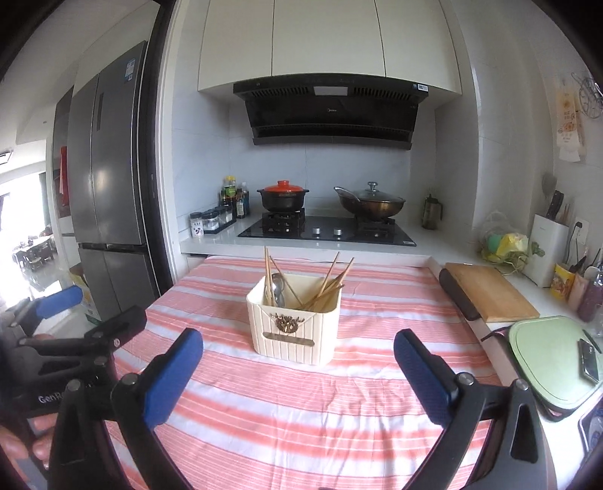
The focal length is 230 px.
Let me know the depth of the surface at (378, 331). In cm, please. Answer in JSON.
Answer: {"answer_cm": 48.8}
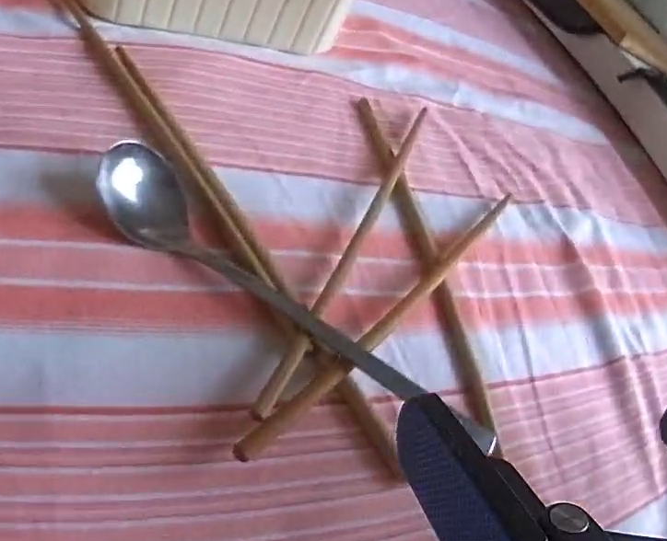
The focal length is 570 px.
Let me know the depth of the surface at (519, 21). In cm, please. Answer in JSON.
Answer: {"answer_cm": 58.7}
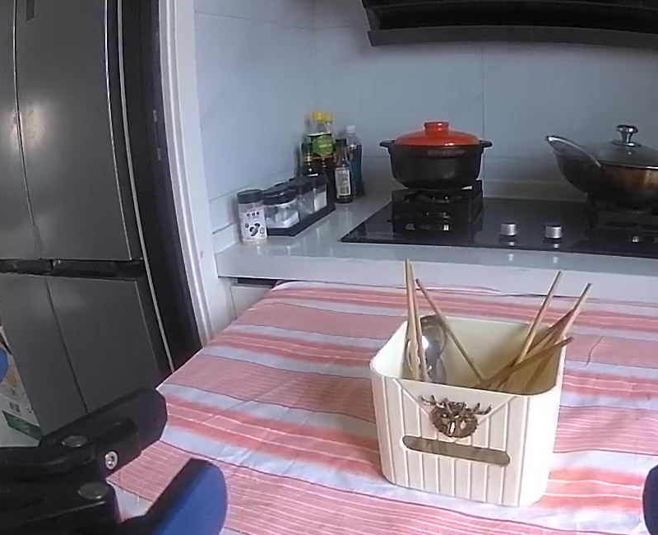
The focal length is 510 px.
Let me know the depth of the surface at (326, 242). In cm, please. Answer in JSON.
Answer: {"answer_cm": 104.7}
